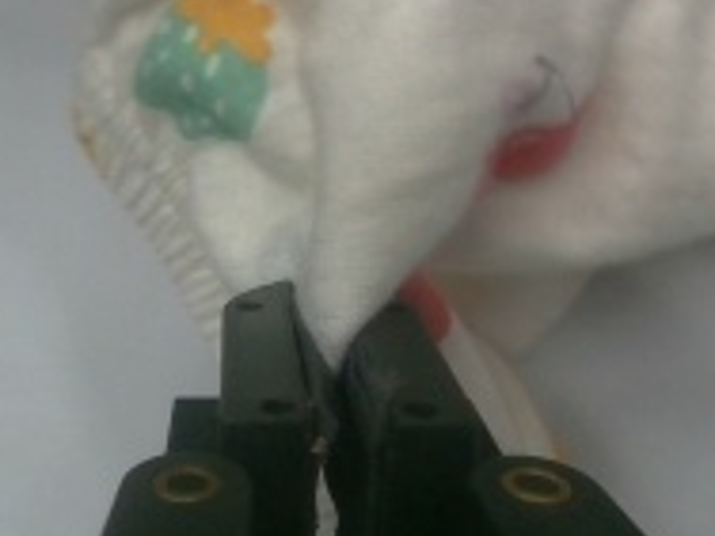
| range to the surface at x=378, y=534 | 7.7cm |
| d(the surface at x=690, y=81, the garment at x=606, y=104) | 1.2cm |
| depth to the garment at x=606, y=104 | 12.1cm |
